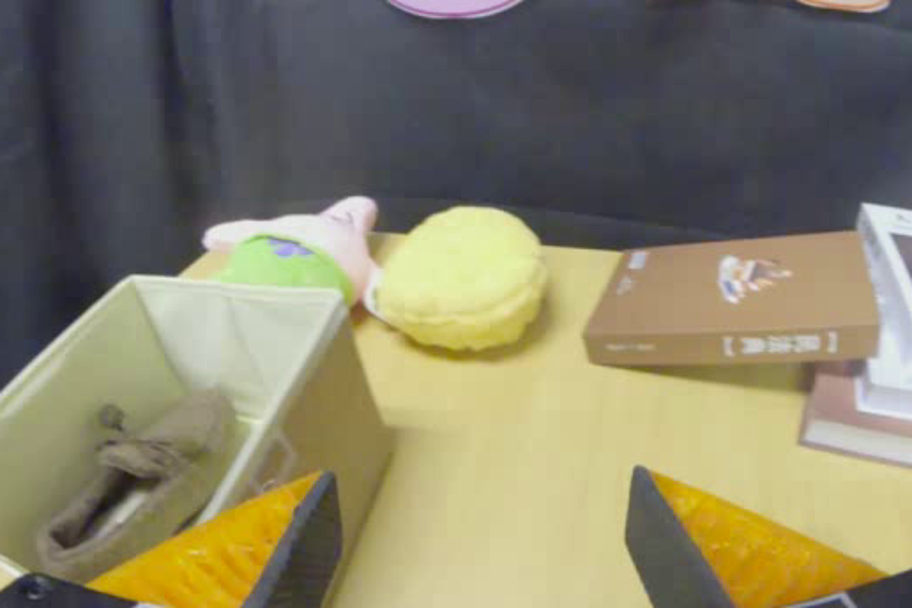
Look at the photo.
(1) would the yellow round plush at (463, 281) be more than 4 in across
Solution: yes
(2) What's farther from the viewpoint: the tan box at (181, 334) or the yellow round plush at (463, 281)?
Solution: yellow round plush
